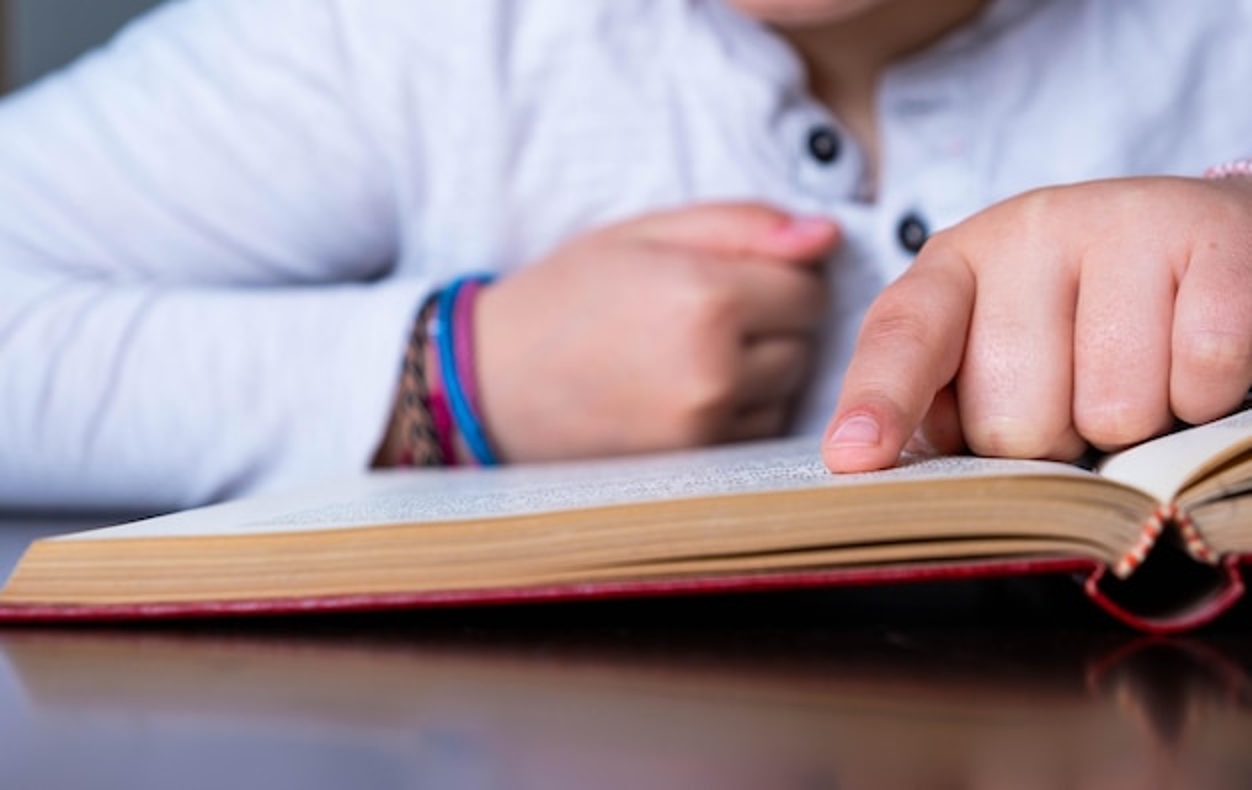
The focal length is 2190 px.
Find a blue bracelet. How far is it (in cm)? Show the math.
Location: (453, 373)
Endpoints: (447, 289), (481, 465)
Size in the image = sqrt((481 - 447)**2 + (465 - 289)**2) = 179 px
True size ~ 4.0 cm
Distance = focal length * true size / size in the image = 2190 * 4.0 / 179 = 48.9 cm
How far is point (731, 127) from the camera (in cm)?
53.4
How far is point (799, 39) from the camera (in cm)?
53.4
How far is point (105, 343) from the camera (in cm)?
50.8
